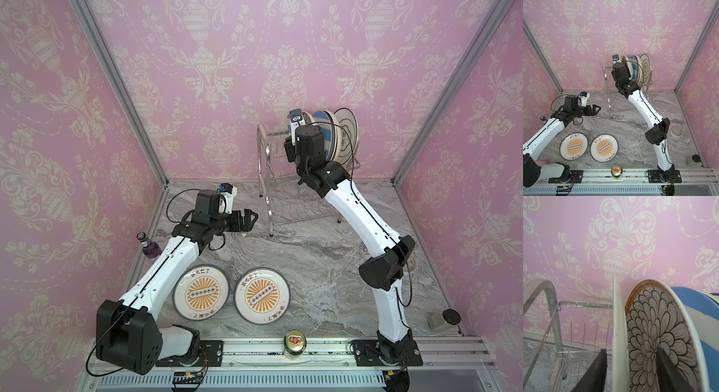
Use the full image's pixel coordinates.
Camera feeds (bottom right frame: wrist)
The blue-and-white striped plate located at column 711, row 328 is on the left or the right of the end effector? right
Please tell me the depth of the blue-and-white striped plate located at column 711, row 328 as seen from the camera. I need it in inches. 4.7
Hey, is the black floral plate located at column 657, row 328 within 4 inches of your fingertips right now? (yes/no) yes
